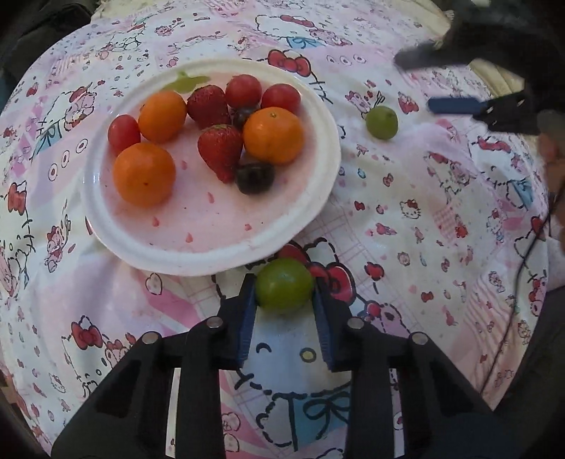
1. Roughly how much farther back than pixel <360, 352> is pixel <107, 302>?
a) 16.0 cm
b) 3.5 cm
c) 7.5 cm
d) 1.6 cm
b) 3.5 cm
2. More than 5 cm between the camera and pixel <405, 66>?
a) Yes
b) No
a) Yes
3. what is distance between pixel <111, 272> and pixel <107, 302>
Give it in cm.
2.0 cm.
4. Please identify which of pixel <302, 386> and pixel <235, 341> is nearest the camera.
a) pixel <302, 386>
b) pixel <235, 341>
b) pixel <235, 341>
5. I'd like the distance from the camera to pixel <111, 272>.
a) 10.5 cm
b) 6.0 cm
a) 10.5 cm
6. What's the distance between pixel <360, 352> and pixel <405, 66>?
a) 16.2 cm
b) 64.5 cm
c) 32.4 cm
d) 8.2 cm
a) 16.2 cm
